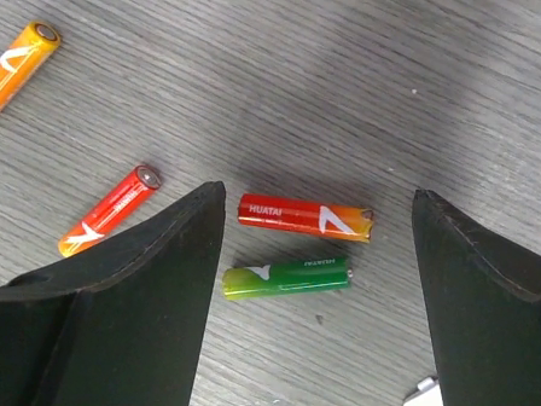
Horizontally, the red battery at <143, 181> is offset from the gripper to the left.
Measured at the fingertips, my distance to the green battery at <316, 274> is 2.5 cm.
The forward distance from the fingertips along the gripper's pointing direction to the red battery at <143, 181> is 0.5 cm.
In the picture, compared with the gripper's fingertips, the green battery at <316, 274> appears lower.
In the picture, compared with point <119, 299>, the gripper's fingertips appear higher.
